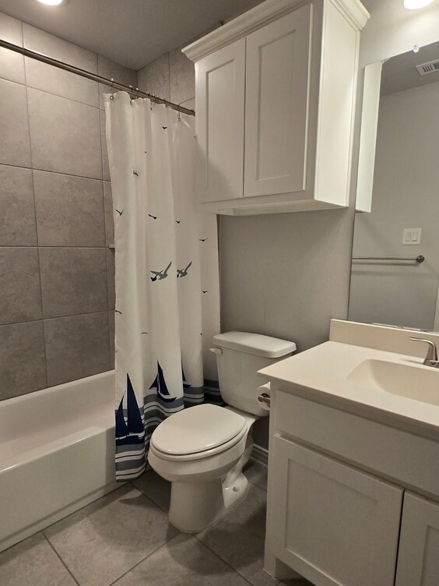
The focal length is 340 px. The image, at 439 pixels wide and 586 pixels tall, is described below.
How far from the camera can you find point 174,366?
1.80 meters

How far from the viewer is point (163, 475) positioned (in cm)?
135

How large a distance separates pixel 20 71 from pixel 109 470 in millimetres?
2192

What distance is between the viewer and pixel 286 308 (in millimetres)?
1764

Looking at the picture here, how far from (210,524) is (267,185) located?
1.51 meters

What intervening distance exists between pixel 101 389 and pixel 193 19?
7.40 ft

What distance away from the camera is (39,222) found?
201cm

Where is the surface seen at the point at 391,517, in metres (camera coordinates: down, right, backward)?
(0.61, 0.46, -0.89)

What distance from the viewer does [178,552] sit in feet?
4.45

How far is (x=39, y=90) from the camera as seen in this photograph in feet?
6.46

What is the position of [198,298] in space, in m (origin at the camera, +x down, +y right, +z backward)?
(0.03, -0.12, -1.91)

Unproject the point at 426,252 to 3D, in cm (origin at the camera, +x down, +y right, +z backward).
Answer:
(-15, 79, -130)

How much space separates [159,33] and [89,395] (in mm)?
2234

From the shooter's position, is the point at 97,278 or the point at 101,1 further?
the point at 97,278

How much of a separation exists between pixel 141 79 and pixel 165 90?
0.33 meters

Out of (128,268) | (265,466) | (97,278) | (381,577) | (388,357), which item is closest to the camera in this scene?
(381,577)

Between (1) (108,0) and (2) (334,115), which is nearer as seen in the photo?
(2) (334,115)

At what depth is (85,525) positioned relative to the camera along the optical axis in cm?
149

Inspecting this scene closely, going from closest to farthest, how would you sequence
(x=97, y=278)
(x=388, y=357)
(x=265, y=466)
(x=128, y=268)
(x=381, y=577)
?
(x=381, y=577) < (x=388, y=357) < (x=128, y=268) < (x=265, y=466) < (x=97, y=278)

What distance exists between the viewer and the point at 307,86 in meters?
1.27

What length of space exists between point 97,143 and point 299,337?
1.79m

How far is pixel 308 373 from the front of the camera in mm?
1109

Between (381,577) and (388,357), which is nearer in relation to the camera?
(381,577)
